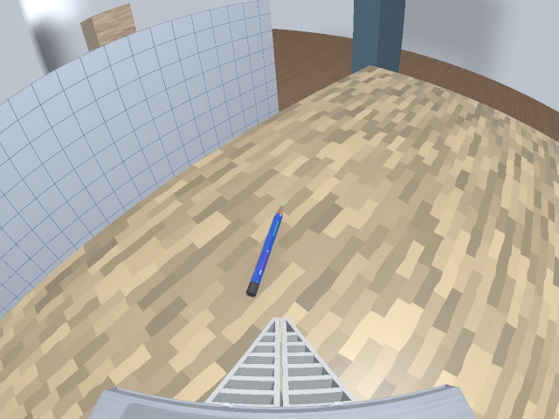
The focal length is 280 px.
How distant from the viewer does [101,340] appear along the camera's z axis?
197mm

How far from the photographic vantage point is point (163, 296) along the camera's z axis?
0.752 feet

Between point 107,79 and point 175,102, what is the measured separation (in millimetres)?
192

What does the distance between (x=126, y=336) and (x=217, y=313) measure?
87 mm

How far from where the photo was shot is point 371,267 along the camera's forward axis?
236 mm

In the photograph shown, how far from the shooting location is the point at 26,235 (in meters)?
0.455

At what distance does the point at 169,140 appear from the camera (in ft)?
2.231

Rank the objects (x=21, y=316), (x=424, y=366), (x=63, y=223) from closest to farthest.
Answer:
(x=424, y=366) < (x=21, y=316) < (x=63, y=223)

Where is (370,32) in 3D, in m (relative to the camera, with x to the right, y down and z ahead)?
(0.800, -1.551, 2.029)

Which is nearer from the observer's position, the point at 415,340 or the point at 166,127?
the point at 415,340

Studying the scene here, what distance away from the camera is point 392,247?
249mm

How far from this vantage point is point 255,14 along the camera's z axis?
668mm

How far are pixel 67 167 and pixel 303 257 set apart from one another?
55.9 centimetres

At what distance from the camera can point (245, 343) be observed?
198 mm

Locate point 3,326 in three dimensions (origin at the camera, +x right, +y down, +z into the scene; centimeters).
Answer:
(-32.5, 13.8, 19.4)

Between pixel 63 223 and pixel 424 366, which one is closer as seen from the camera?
pixel 424 366

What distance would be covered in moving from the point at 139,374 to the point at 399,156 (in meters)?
0.377

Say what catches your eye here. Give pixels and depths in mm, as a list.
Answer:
- pencil [265,254]: 245 mm
